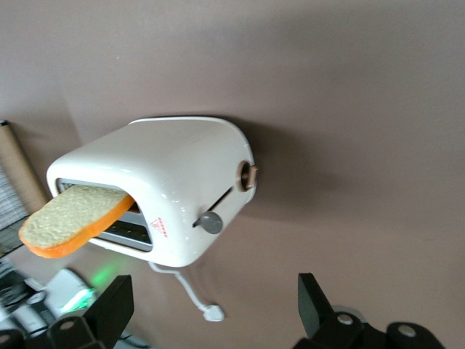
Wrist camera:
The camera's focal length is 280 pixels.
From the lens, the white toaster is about 276 millimeters away.
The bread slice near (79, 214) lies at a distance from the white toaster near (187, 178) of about 122 millimeters.
